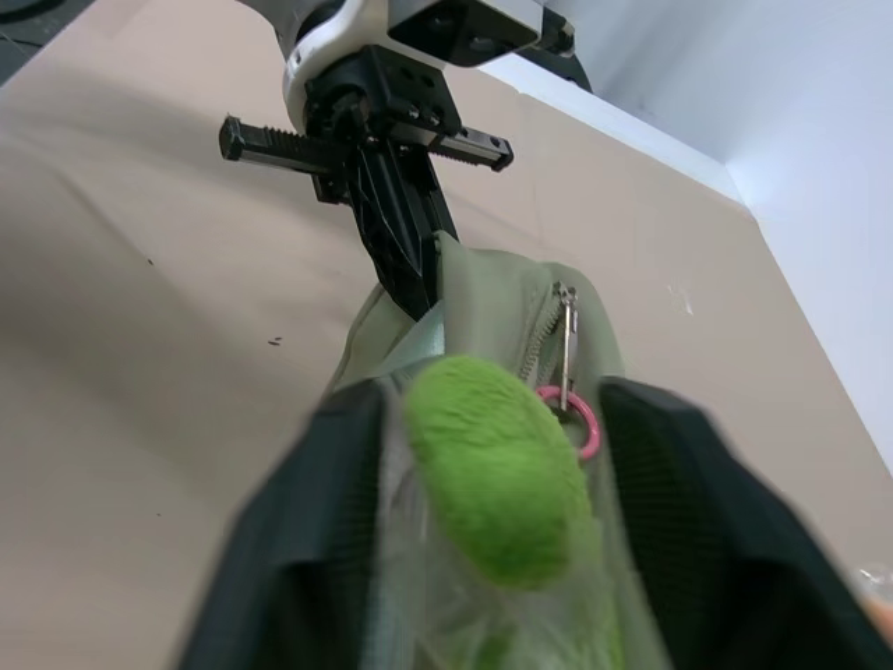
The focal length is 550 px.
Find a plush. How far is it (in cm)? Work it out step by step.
Location: (496, 466)
Edge pixels: (436, 361), (557, 577)
Apparent span = sqrt((557 - 436)^2 + (577 - 361)^2) = 248 px
Actual span: about 4.0 cm
Depth = focal length * actual span / apparent span = 550 * 4.0 / 248 = 8.9 cm
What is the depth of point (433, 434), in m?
0.09
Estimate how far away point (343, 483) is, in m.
0.07
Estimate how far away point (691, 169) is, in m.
0.77
